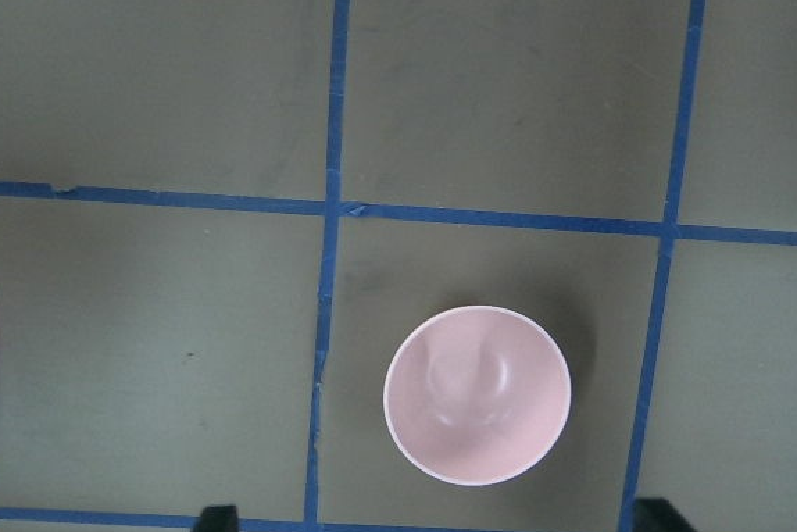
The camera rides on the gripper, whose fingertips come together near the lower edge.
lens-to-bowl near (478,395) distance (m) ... 0.464
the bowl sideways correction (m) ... 0.054 to the right
